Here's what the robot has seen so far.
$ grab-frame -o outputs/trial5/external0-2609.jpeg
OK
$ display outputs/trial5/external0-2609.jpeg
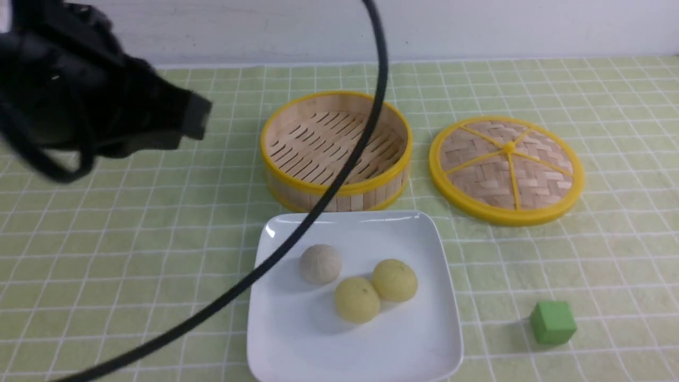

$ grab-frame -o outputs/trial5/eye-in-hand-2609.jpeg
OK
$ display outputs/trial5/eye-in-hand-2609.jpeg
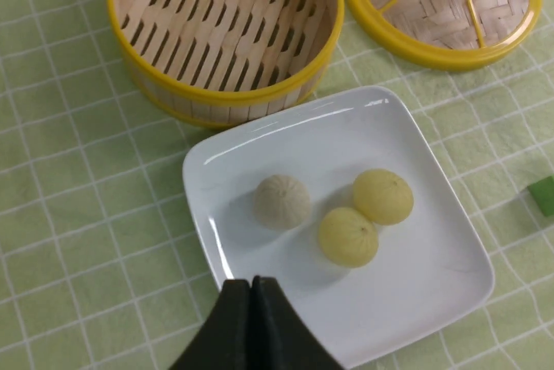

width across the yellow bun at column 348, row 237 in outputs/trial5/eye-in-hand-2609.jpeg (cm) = 5.5
